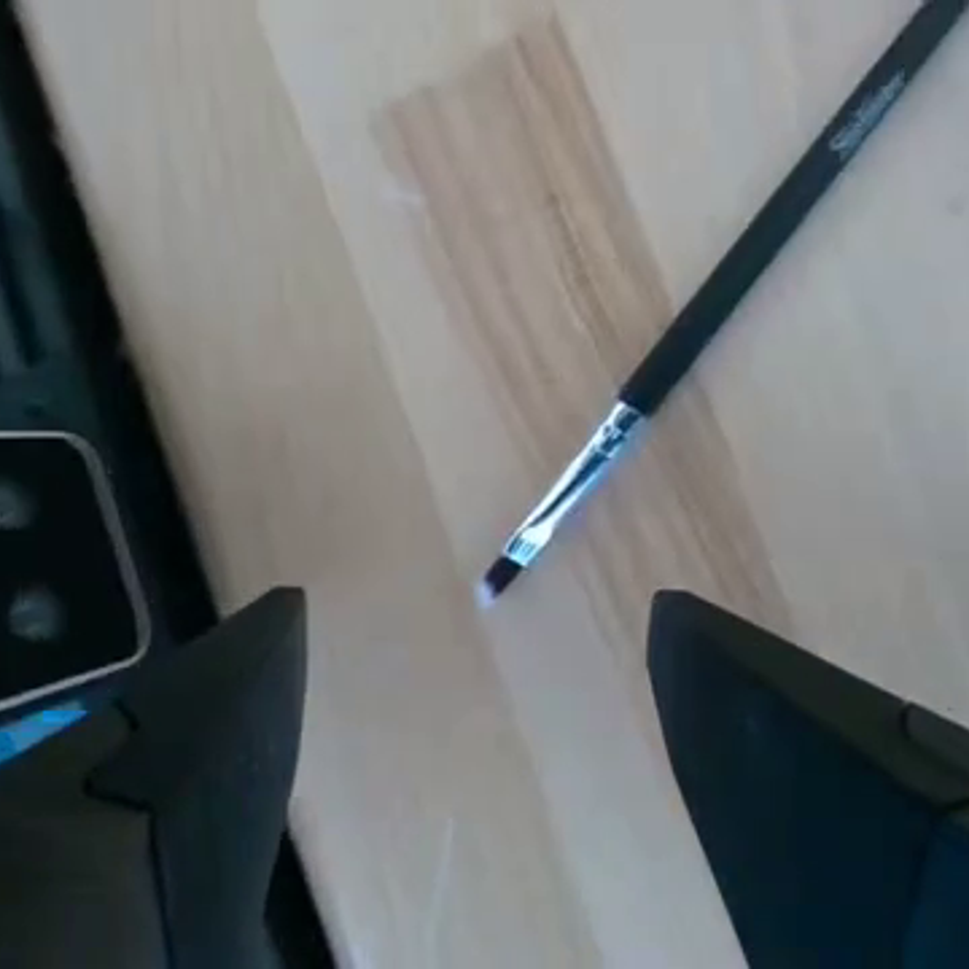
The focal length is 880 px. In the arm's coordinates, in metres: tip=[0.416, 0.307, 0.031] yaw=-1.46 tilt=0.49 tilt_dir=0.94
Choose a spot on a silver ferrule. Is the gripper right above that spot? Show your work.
Silver ferrule: pixel (609, 440)
Spot straight below the gripper: (552, 585)
Error right in the image ≈ 0.009 m
Error up in the image ≈ 0.024 m
Image right, in the arm's axes = (cos(yaw), sin(yaw)) = (cos(-1.46), sin(-1.46)) = (0.111, -0.994)
Image up, in the arm's axes = (-sin(yaw), cos(yaw)) = (0.994, 0.111)
Move = error right · image right + error up · image up = 0.009 · (0.111, -0.994) + 0.024 · (0.994, 0.111) = (0.025, -0.006) m
Goal = tip + move = (0.416, 0.307) + (0.025, -0.006) = (0.441, 0.301) m
Length of the move = √(0.025² + (-0.006)²) = 0.026 m
Lined up (within 0.02 m)? 0.026 ≥ 0.02, so no
